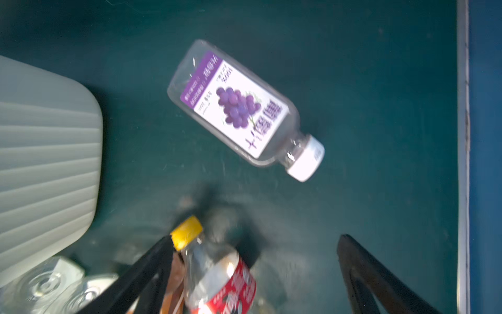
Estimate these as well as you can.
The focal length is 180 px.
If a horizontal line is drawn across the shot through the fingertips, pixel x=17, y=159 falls above it.
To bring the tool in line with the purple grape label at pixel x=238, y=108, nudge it left.
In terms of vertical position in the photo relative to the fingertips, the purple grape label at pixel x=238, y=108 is further up.
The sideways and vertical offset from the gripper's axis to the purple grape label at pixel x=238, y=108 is 1 centimeter to the left and 4 centimeters up.
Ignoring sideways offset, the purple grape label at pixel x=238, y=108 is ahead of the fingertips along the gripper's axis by 10 centimeters.
